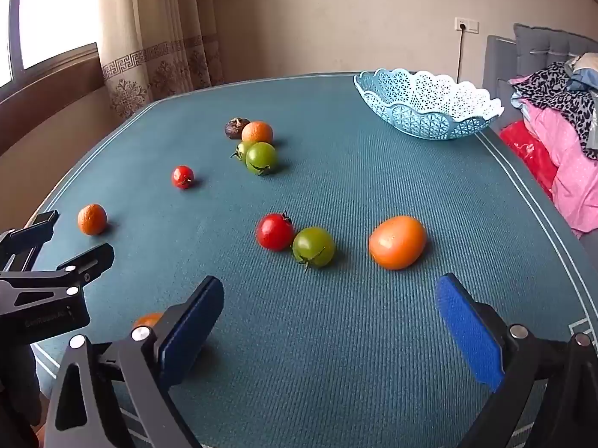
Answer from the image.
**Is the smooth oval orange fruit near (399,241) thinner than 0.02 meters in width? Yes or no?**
No.

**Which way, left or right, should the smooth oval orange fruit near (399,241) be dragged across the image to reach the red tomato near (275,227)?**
Left.

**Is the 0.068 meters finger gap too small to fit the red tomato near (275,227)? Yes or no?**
No.

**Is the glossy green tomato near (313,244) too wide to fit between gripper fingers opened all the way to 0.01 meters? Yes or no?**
Yes.

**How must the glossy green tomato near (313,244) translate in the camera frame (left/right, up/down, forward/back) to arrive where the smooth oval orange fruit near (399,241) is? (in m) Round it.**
Right 0.06 meters, up 0.00 meters, back 0.01 meters.

